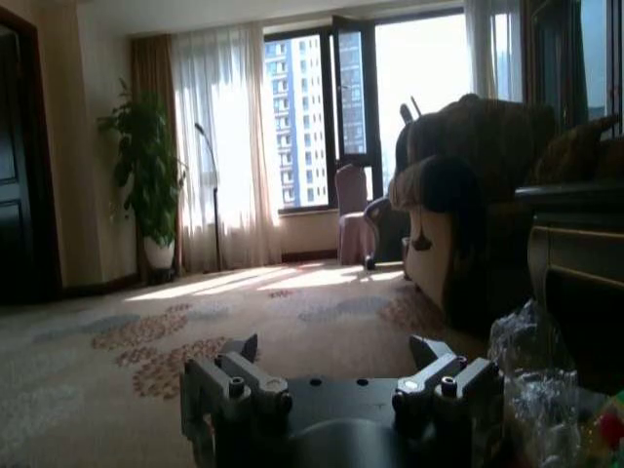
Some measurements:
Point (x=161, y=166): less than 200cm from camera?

No

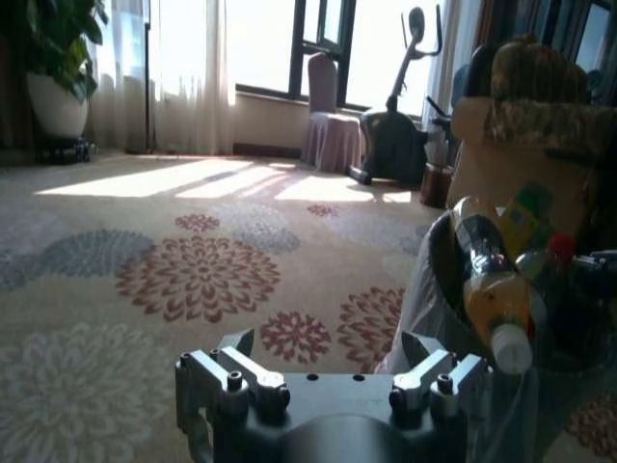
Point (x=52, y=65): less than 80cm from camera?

No

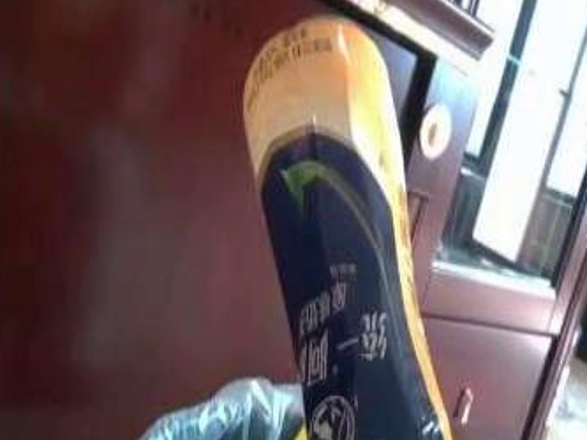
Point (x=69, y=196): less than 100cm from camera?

Yes

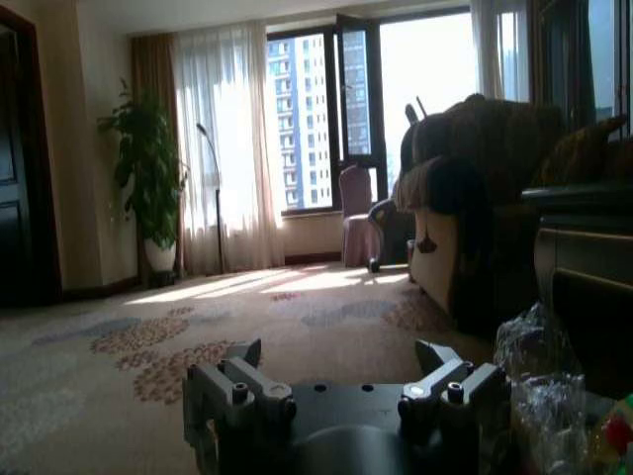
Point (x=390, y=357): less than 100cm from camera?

No

